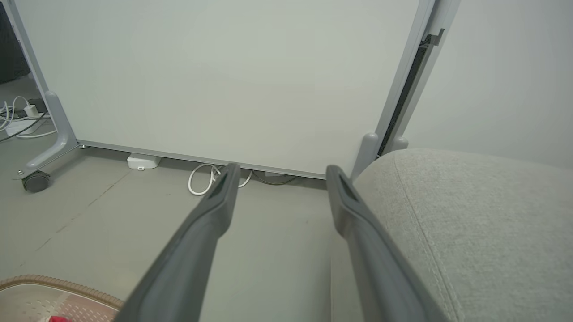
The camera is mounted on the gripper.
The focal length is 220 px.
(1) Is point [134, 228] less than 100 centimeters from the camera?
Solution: Yes.
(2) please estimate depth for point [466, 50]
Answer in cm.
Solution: 45.8 centimeters.
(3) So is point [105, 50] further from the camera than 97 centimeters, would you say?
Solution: No.
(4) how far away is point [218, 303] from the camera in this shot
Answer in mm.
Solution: 437 millimeters.
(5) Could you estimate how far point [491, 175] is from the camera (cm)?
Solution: 25.5 centimeters.
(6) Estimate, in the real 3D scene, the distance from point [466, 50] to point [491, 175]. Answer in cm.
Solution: 36.0 centimeters.
